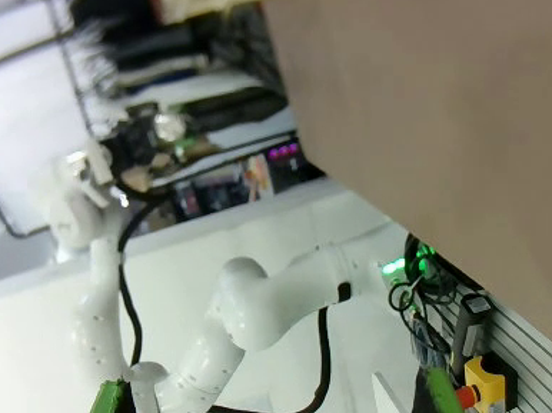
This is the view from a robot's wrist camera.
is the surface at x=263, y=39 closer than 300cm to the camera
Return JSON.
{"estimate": true}
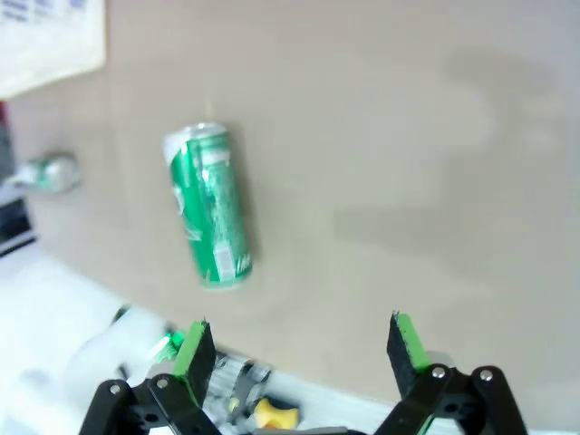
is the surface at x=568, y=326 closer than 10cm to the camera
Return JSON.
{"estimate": false}
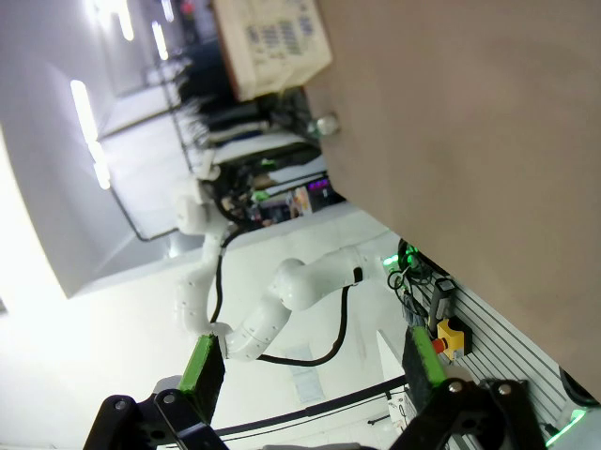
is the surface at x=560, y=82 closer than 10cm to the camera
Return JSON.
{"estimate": false}
